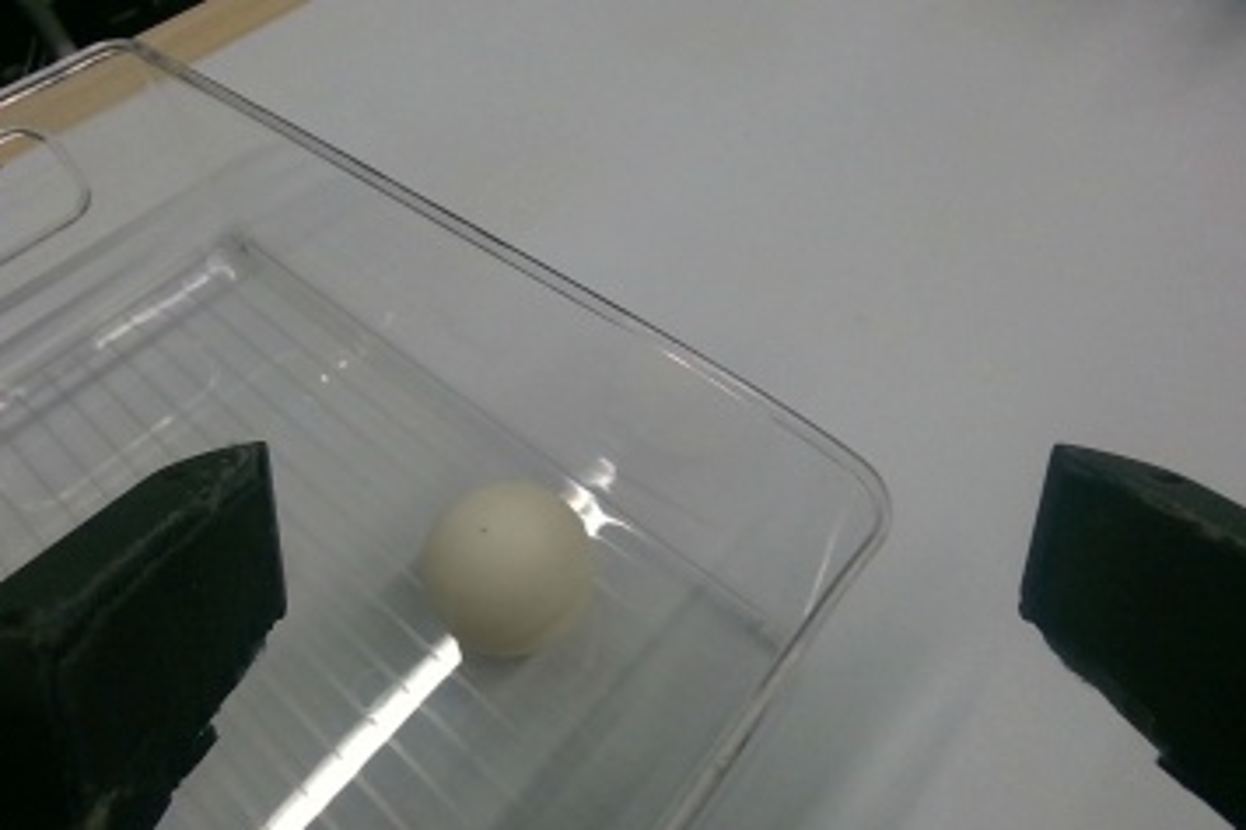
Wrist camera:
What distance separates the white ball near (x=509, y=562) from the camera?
About 17.6 centimetres.

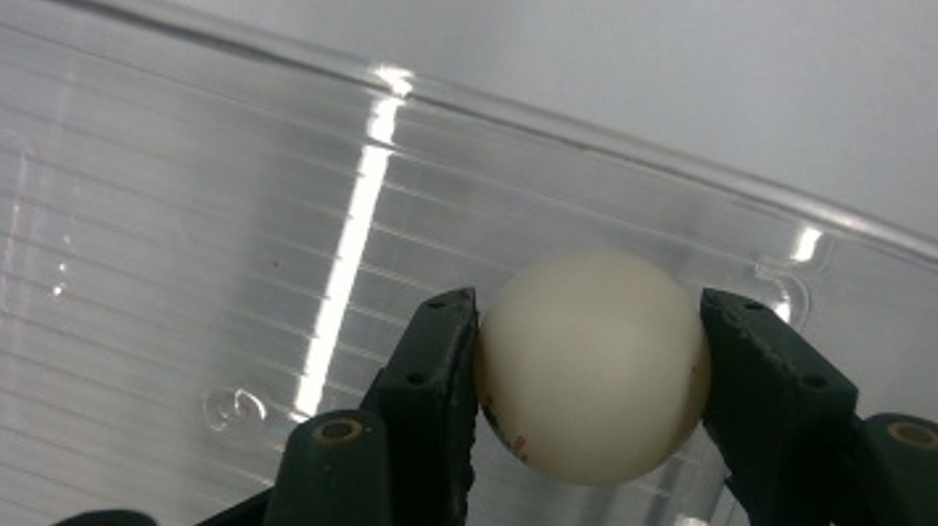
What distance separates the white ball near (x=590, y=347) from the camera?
About 7.9 centimetres.

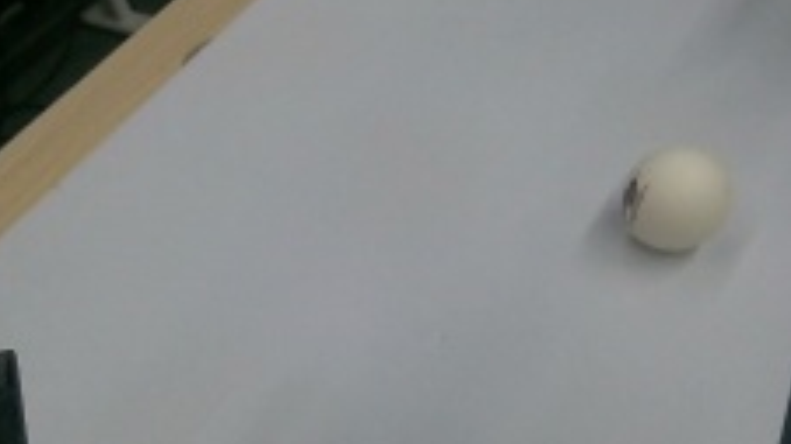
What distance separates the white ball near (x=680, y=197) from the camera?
About 28.3 centimetres.

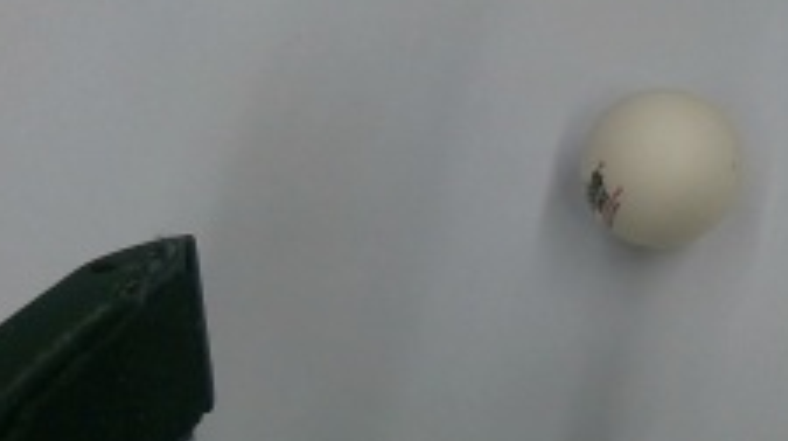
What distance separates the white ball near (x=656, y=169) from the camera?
About 18.2 centimetres.

